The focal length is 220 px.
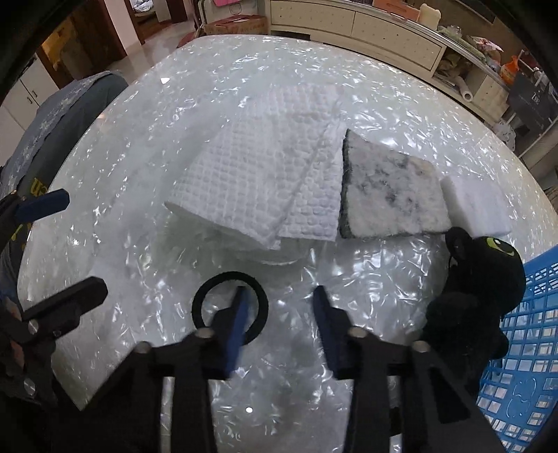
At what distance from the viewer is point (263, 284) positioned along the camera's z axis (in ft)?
0.40

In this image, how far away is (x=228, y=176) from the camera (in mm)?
103

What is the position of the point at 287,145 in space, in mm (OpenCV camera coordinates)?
(4, -50, 108)

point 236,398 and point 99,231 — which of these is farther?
point 99,231

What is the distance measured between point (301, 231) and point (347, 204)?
0.04 metres

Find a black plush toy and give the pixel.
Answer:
[481, 279]

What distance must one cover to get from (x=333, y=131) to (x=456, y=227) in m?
0.11

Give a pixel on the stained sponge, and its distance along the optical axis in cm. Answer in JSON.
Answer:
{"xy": [391, 195], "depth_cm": 12.5}

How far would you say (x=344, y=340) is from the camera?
7.6 cm

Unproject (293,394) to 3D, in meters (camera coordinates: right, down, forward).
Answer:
(0.008, 0.092, 0.100)

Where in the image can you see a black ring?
(230,307)

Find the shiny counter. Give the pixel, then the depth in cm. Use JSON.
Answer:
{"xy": [140, 139], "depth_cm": 16.1}

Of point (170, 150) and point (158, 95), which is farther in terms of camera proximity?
point (158, 95)

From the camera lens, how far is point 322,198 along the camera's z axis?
4.23 inches

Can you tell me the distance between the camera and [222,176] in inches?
4.08

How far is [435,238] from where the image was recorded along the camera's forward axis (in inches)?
4.99

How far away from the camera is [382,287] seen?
0.390ft

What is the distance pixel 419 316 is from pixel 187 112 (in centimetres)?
25.9

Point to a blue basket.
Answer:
[523, 348]

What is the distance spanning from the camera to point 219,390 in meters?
0.10

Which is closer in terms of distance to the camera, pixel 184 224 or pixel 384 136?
pixel 184 224

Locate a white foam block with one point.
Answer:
[474, 206]

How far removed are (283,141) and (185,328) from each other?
123 millimetres
